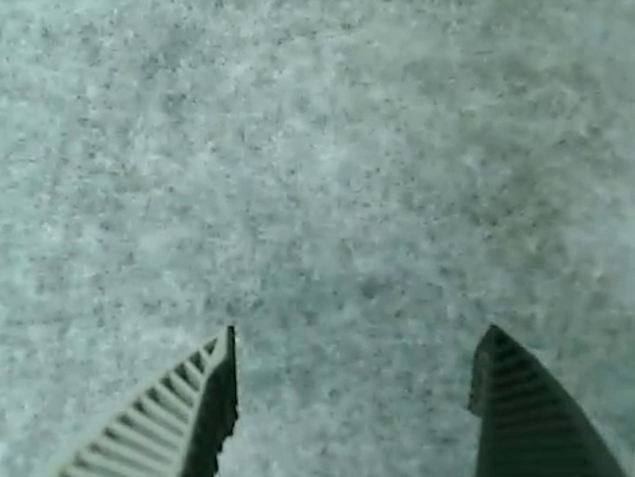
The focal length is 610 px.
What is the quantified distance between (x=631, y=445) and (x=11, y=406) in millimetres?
141

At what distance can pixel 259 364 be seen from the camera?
0.14 m

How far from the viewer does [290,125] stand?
131 mm

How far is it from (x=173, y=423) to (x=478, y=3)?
0.10 meters

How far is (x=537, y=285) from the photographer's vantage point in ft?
0.45

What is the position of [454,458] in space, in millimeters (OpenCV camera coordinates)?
(31, 50, 141)

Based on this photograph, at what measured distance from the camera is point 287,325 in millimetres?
136

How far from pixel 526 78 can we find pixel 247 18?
0.199ft

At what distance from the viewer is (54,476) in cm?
8.4

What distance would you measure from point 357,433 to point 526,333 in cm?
4.4

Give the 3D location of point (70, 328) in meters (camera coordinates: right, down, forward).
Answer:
(-0.055, 0.020, 0.134)

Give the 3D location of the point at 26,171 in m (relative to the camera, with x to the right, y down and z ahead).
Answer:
(-0.063, -0.015, 0.130)

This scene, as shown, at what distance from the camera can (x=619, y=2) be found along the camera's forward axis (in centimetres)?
13.2

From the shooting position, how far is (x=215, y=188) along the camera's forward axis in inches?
5.18

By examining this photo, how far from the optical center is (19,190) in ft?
0.43

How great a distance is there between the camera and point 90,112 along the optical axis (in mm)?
129

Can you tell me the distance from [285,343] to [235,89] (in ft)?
0.19
